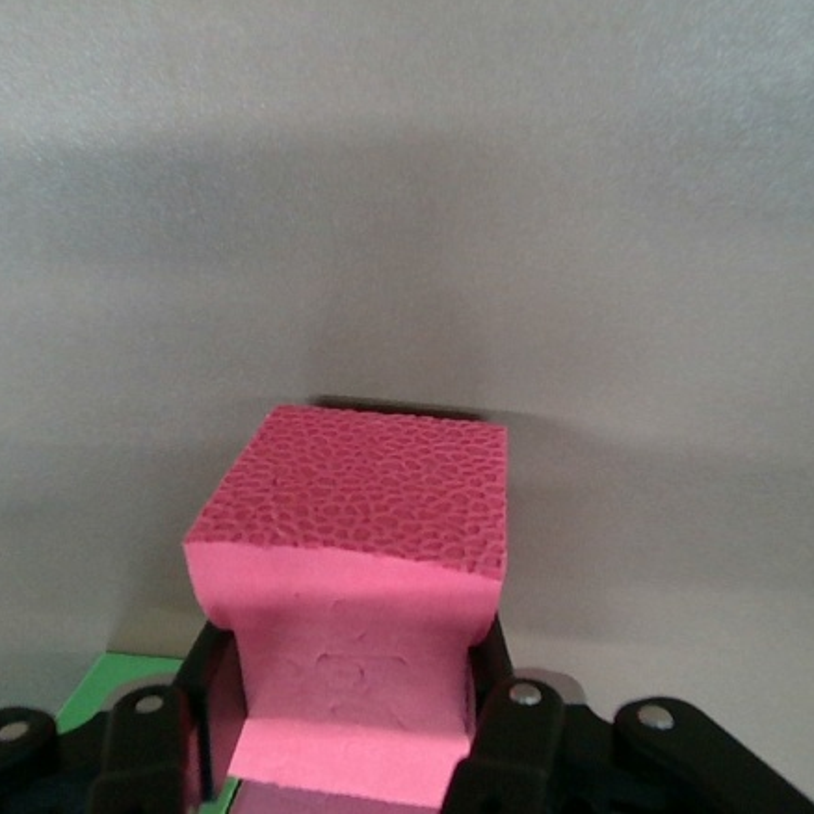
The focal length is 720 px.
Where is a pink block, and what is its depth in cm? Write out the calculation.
Position in the image: (346, 545)
Edges: (195, 589), (493, 618)
Size in the image = √((493 − 195)² + (618 − 589)²) = 299 px
Physical size ≈ 5.5 cm
Depth = focal length × physical size / size in the image = 720 × 5.5 / 299 = 13.2 cm
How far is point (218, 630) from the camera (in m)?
0.141
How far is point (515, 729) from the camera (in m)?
0.106
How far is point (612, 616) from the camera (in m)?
0.202
